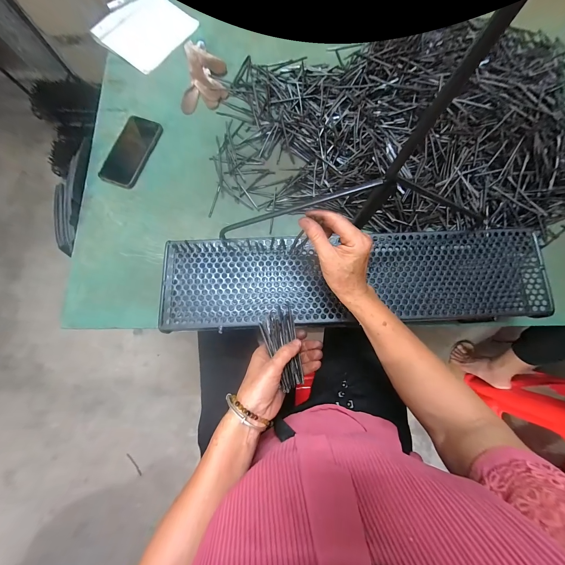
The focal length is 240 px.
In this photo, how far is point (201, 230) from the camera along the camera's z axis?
0.487 m

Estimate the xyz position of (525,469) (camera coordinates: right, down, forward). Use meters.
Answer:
(0.205, 0.158, 0.204)

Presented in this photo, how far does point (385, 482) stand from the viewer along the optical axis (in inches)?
8.71

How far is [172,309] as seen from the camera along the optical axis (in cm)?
37.0

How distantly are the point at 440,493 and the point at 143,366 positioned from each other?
105.5 cm

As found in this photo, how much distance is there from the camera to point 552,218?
506 mm

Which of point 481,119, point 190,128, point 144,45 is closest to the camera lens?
point 481,119

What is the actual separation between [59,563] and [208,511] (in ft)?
4.256

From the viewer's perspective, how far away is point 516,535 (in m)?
0.159

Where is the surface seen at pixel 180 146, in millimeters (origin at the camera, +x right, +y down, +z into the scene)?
(-227, -303, 537)

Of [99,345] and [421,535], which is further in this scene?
[99,345]

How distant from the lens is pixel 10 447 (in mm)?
951

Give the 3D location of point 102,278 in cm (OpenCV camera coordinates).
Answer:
(-33.0, -0.7, 44.2)

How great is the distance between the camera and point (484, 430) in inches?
10.48

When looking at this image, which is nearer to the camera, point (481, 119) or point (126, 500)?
point (481, 119)

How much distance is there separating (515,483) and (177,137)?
2.418ft

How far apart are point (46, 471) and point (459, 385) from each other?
1423 millimetres

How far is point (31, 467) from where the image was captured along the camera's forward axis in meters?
0.935

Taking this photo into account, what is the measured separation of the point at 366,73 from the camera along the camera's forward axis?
52.1 centimetres

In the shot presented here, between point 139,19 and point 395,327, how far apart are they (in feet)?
3.021

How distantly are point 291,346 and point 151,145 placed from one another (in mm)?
533

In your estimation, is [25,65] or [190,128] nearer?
[190,128]

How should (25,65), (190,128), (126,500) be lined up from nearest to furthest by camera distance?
(190,128), (126,500), (25,65)
